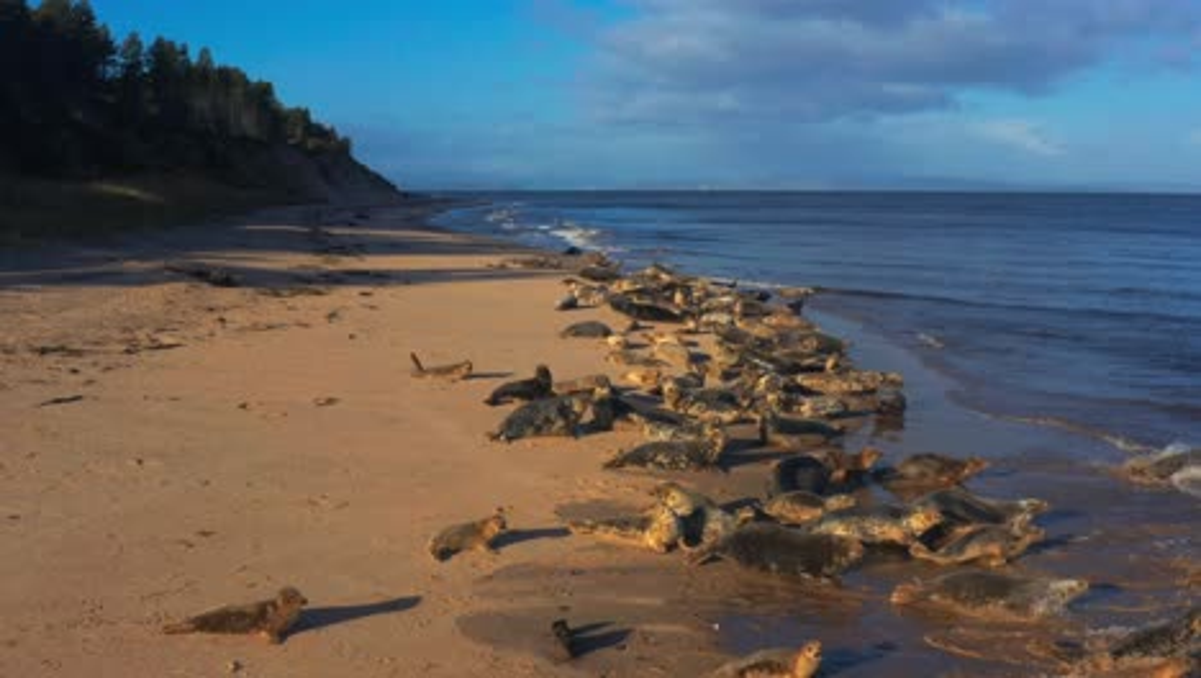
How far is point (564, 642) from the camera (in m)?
5.617
